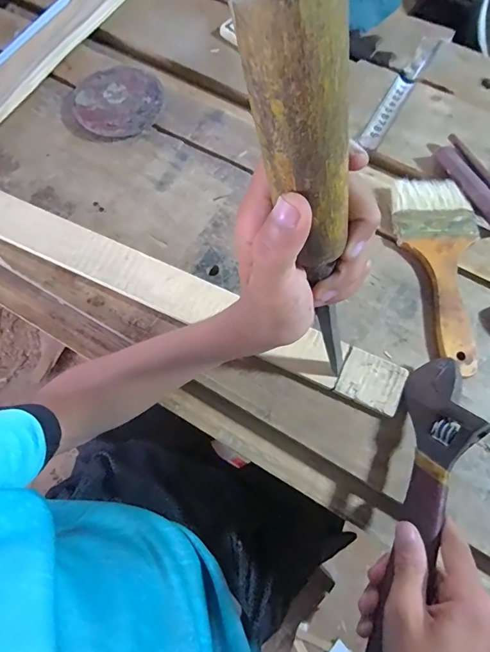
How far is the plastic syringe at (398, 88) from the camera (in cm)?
42.8
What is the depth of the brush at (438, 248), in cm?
34.2
